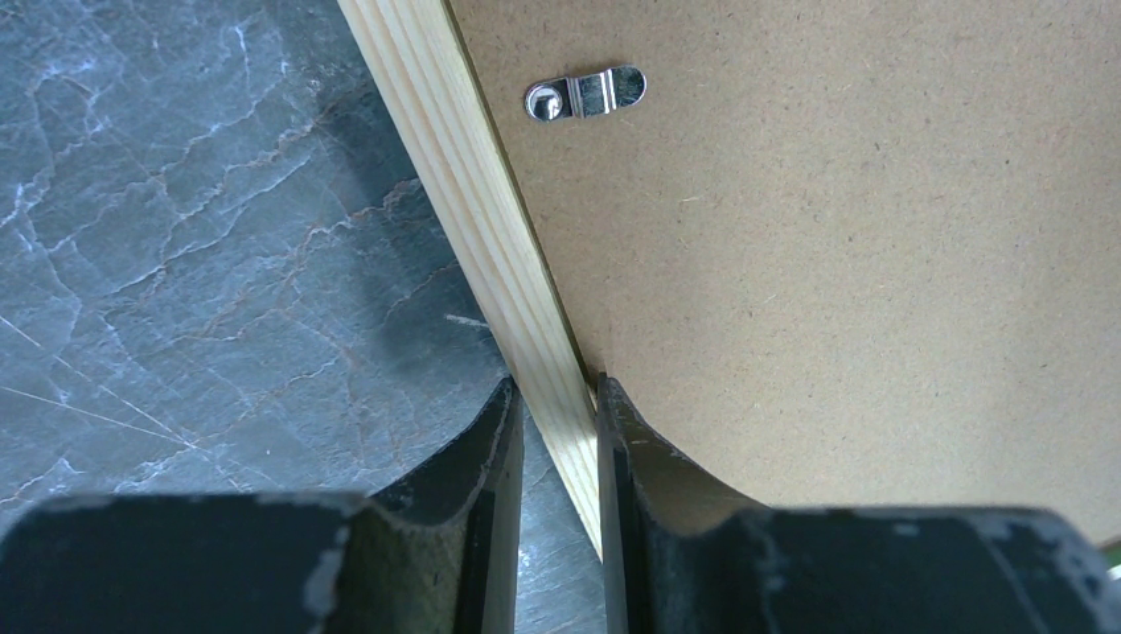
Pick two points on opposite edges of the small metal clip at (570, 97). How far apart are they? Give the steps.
Actual size ≈ 2.6 cm
Edges: (525, 106), (646, 83)
Apparent size = √((646 - 525)² + (106 - 83)²) = 123 px
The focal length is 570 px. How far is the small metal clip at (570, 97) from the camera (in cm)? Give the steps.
Depth = focal length × actual size / apparent size = 570 × 2.6 / 123 = 12.0 cm
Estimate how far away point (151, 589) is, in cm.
3.1
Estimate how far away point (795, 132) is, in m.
0.13
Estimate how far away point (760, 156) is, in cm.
13.6
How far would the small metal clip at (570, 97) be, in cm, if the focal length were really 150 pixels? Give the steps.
Depth = focal length × actual size / apparent size = 150 × 2.6 / 123 = 3.2 cm
